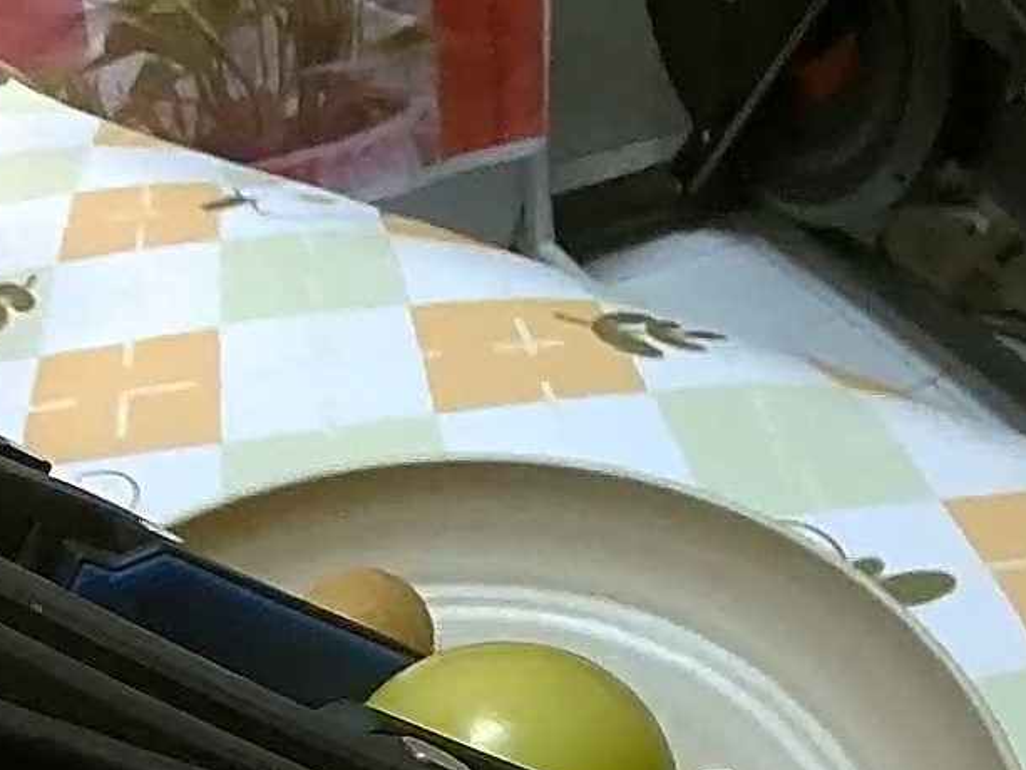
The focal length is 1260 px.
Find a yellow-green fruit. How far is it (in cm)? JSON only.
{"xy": [541, 707], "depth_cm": 14.5}
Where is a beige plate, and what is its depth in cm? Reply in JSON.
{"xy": [782, 677], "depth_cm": 22.6}
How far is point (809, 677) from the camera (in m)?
0.223
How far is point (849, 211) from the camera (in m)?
1.145
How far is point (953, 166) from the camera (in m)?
1.042
